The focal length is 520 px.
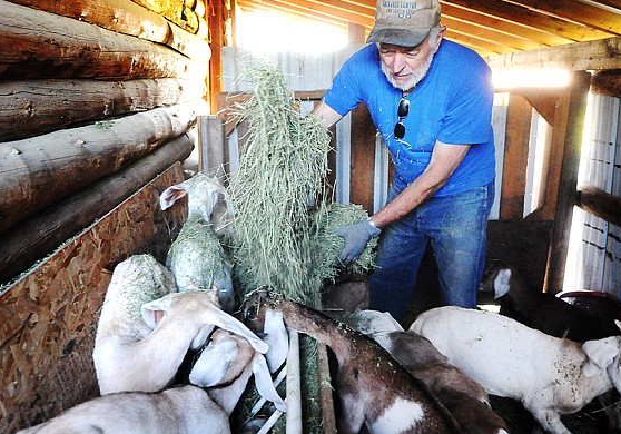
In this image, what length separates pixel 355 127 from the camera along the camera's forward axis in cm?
651

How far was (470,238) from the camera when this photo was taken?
4.48 meters

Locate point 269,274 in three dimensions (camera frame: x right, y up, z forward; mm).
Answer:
(-282, -398, 3603)

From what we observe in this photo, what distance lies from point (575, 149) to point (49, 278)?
19.2 ft

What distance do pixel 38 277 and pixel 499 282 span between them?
4457 millimetres

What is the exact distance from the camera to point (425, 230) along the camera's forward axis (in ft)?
15.4

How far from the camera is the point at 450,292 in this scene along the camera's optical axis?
188 inches

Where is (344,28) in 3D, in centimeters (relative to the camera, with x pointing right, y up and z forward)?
(95, 525, 1439)

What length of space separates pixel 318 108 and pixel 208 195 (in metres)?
1.21

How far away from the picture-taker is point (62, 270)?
8.59 feet

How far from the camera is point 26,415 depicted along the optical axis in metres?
2.21

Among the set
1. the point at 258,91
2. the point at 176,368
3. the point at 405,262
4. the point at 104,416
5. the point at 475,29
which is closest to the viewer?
the point at 104,416

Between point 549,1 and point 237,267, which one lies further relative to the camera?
point 549,1

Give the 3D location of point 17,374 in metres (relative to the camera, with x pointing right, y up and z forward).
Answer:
(-1.23, -0.66, 2.17)

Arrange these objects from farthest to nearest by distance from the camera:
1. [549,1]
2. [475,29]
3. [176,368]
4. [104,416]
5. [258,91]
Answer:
[475,29], [549,1], [258,91], [176,368], [104,416]

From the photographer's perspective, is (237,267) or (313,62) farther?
(313,62)

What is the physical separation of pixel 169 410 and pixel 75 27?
101 inches

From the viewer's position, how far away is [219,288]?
11.9 feet

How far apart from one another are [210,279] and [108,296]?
0.73m

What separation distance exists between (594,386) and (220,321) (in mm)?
2895

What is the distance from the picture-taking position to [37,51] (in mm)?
2847

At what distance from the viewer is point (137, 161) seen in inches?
184

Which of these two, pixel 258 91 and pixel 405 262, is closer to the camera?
pixel 258 91
